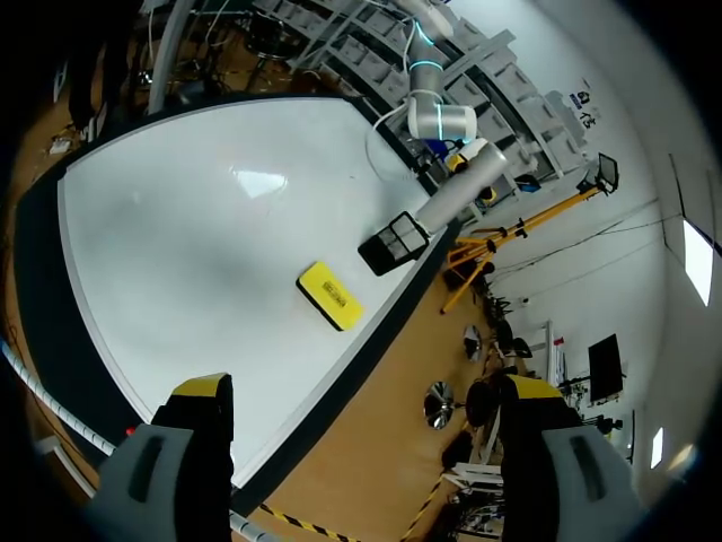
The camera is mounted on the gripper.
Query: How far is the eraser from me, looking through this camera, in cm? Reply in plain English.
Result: The camera sees the eraser at a depth of 35.6 centimeters.
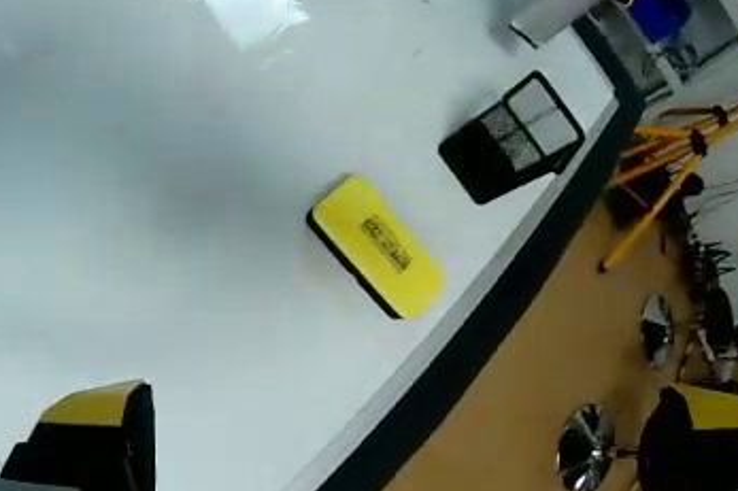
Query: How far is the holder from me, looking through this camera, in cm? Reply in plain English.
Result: The camera sees the holder at a depth of 35.9 centimeters.
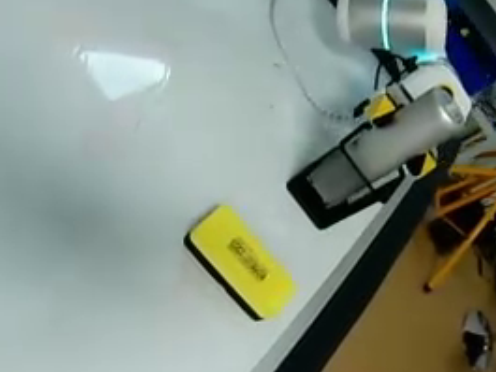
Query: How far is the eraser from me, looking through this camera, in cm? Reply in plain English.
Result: The camera sees the eraser at a depth of 35.7 centimeters.
